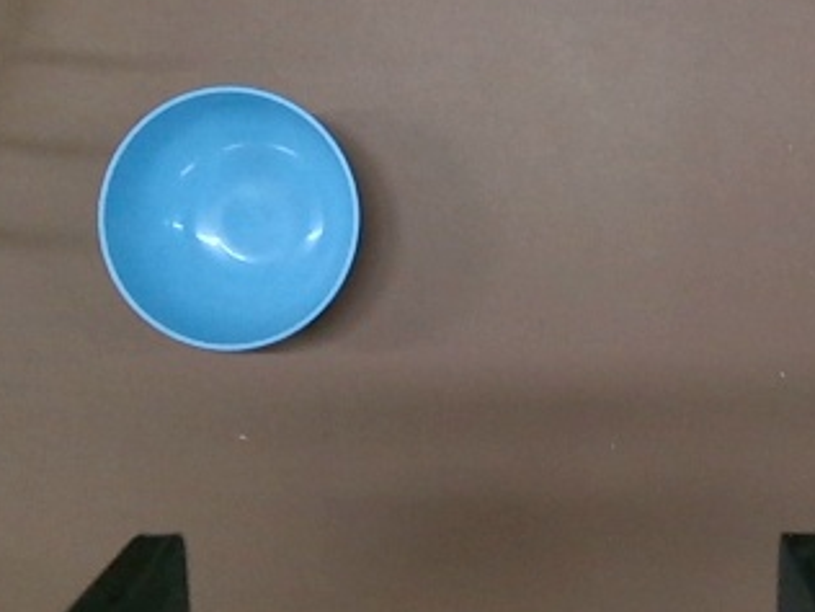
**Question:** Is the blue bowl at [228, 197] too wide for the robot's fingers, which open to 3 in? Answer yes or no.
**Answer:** Yes

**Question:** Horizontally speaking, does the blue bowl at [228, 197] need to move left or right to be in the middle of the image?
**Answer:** Right

